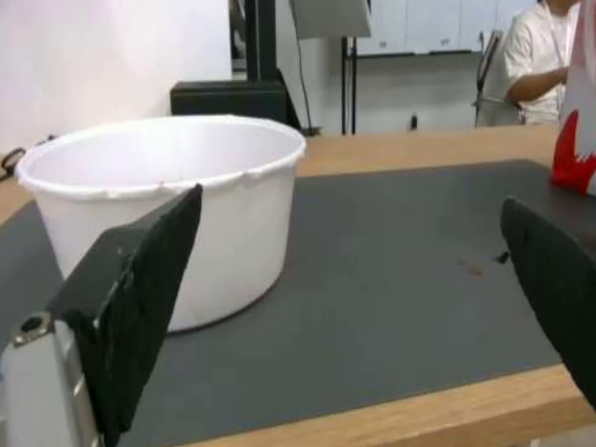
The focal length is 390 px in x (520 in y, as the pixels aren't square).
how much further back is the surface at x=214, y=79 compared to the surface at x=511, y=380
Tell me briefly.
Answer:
The surface at x=214, y=79 sits 54.1cm further back.
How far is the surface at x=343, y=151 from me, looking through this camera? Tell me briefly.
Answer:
I'd say 74.3cm.
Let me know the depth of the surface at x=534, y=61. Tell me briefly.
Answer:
200.6cm, roughly.
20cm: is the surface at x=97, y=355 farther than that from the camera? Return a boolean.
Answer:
false
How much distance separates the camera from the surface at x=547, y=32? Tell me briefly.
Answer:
Looks like 202.5cm.
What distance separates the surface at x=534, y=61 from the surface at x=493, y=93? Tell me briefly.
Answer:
Just about 23.8cm.
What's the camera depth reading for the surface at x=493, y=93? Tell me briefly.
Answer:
216.2cm from the camera.
